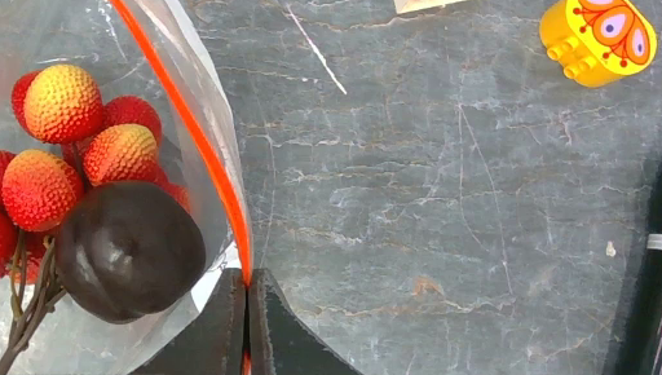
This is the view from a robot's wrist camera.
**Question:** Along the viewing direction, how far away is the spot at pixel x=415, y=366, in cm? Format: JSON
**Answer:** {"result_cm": 36.1}

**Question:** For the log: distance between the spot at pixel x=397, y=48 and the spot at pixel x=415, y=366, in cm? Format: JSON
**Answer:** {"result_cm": 20.5}

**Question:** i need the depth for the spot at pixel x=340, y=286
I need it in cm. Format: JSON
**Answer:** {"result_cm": 35.8}

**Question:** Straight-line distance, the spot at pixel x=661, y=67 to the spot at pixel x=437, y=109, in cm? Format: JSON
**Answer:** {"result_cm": 15.3}

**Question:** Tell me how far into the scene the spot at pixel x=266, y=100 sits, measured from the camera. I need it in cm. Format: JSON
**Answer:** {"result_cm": 36.0}

